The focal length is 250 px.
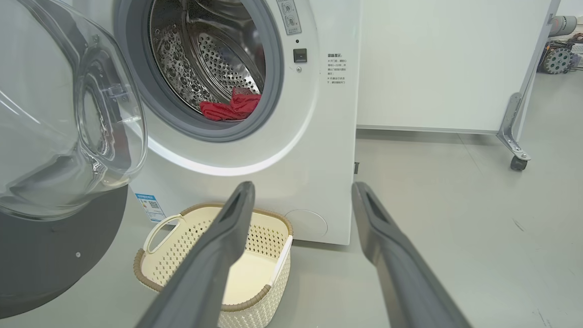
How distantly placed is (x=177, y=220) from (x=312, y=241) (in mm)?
311

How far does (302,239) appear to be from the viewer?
59.5 centimetres

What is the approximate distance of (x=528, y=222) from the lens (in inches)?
24.57

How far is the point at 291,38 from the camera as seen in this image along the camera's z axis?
37.4 cm

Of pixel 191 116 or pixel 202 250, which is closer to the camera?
pixel 202 250

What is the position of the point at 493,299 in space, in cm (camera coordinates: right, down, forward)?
(39.7, 26.6, 46.9)

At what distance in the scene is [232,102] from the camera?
1.749ft

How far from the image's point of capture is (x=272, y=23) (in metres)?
0.368

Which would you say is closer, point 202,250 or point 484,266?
point 202,250

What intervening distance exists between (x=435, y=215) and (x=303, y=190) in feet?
1.353

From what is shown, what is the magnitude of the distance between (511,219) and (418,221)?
24.7 centimetres

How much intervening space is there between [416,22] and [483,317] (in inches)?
32.39

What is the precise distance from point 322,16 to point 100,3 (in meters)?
0.376

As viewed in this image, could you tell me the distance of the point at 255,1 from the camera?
13.94 inches

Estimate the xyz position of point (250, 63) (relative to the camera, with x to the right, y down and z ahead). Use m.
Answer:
(-0.122, -0.298, 0.737)

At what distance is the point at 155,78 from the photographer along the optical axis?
515 millimetres

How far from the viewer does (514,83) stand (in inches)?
32.00

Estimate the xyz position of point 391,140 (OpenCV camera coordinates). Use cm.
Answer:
(42.0, -9.8, 104.8)

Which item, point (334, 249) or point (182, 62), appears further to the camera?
point (182, 62)

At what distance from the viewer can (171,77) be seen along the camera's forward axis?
677 millimetres

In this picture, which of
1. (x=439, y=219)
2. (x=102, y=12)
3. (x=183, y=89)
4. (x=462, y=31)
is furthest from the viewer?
(x=462, y=31)

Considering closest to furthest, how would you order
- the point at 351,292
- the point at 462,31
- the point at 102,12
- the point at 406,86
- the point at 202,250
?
the point at 202,250 → the point at 102,12 → the point at 351,292 → the point at 462,31 → the point at 406,86

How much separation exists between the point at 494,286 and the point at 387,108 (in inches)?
26.62
